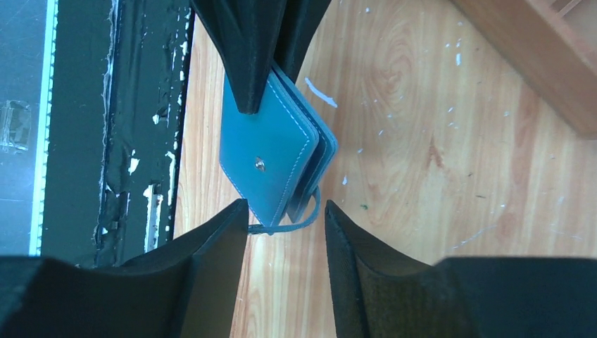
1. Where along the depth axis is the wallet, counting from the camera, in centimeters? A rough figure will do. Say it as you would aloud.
Thirteen centimetres.
